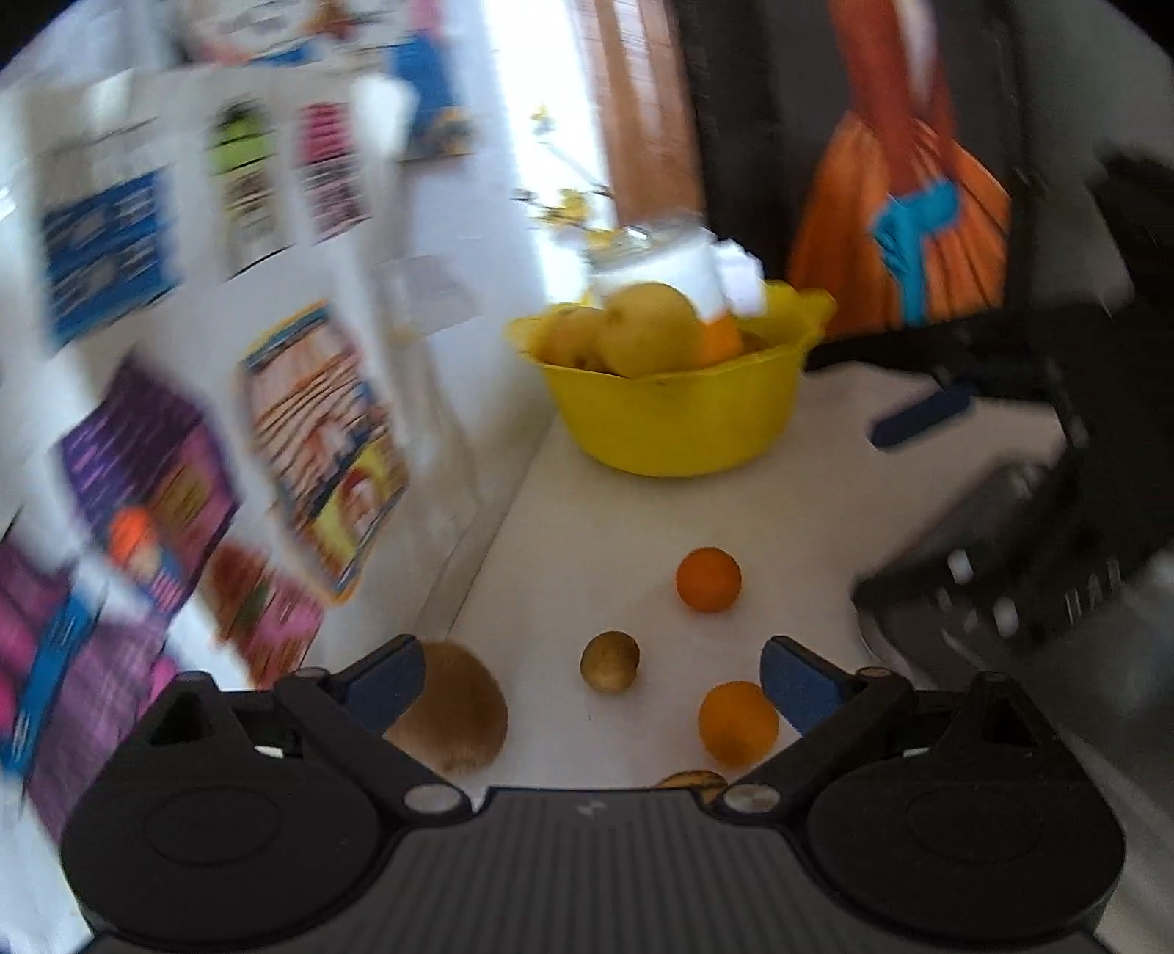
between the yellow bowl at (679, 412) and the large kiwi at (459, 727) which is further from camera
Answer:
The yellow bowl.
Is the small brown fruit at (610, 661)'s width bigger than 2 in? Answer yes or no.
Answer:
No.
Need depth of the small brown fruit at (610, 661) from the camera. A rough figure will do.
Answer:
23 cm.
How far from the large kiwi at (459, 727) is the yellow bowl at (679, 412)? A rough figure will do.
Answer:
20 cm.
